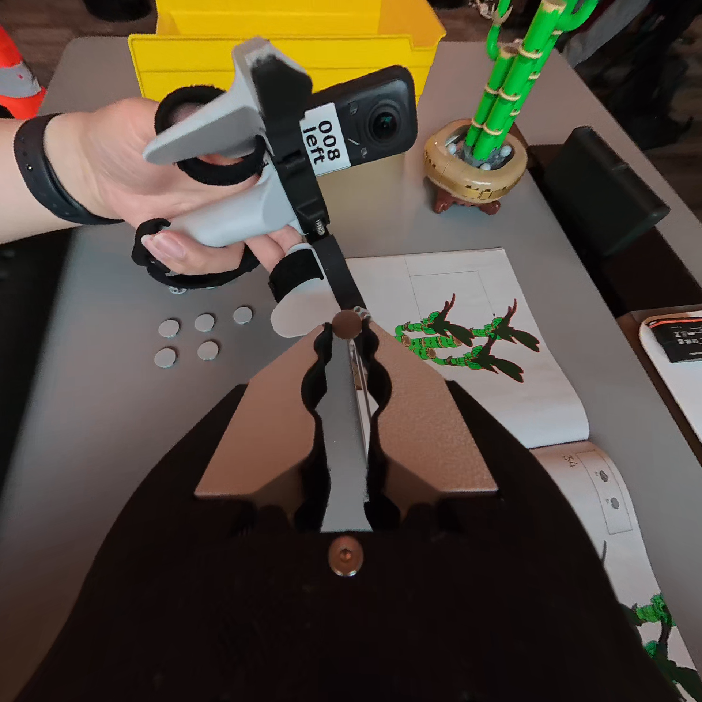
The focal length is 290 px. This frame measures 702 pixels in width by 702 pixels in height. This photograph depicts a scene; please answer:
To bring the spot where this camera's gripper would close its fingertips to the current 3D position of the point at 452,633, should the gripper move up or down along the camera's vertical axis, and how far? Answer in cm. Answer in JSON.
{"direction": "down", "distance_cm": 5.3}

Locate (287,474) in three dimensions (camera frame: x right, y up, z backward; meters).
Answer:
(-0.015, -0.028, -0.068)

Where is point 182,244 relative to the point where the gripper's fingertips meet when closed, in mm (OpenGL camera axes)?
(-90, 45, -7)

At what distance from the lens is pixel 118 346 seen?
0.781ft

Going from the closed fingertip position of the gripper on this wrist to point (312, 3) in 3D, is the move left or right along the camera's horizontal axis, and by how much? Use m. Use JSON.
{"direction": "left", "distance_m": 0.048}

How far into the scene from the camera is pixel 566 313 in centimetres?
28.1

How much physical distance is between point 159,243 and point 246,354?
106 mm

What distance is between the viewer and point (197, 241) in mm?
168

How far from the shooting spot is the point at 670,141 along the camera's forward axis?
5.360ft

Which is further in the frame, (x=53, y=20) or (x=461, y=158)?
(x=53, y=20)

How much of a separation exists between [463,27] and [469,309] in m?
2.967

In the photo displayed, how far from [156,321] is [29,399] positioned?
0.326ft

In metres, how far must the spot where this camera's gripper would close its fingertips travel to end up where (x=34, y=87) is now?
1.280

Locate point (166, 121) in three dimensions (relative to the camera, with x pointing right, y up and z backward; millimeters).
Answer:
(-72, 90, -115)

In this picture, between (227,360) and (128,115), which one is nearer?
(128,115)

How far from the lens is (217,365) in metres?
0.238

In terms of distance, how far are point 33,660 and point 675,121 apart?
282.0 cm

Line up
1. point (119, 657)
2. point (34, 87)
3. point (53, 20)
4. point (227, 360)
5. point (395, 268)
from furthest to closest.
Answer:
point (53, 20) → point (34, 87) → point (395, 268) → point (227, 360) → point (119, 657)

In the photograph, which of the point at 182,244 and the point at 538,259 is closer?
the point at 182,244

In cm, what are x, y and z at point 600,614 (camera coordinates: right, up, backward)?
(4.0, -4.2, -4.7)

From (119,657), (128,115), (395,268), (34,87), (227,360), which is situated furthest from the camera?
(34,87)

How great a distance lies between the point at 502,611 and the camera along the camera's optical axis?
44mm

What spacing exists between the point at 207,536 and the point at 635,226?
1.303 feet

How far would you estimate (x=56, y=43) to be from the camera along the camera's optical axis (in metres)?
1.641

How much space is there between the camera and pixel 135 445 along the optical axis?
0.209 metres

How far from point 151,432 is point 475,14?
341.2cm

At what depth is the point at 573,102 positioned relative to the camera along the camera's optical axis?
436mm
